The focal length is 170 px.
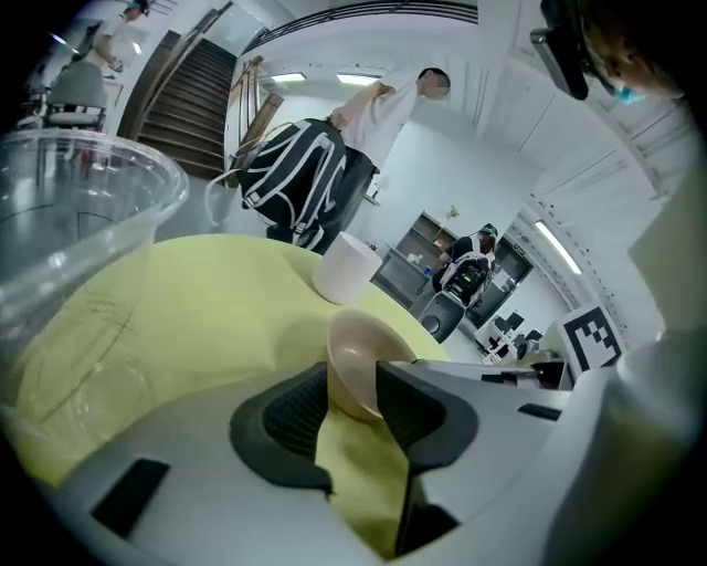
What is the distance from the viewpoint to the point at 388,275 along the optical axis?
2.16 meters

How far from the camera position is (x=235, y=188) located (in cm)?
172.0

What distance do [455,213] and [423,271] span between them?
0.78m

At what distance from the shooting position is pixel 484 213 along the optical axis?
1601 mm

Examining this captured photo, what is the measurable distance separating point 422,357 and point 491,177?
2.43 m

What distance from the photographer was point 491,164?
56.86 inches

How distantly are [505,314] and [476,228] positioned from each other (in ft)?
11.04

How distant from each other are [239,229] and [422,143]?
2.41 meters

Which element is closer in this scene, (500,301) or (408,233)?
(408,233)

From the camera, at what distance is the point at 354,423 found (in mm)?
119

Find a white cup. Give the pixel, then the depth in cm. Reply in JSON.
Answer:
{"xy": [344, 268], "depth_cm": 22.8}

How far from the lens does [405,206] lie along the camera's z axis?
6.470 ft

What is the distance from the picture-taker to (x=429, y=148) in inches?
67.88

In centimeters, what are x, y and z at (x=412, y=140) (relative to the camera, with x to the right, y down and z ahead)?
(81.0, -194.7, 178.9)

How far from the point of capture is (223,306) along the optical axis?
5.26 inches

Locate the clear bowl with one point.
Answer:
[76,221]

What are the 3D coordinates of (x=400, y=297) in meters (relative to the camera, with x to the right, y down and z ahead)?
(0.615, 0.185, 2.111)

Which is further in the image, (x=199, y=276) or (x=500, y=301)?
(x=500, y=301)

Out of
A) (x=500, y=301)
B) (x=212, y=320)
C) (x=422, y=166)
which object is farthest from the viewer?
(x=500, y=301)
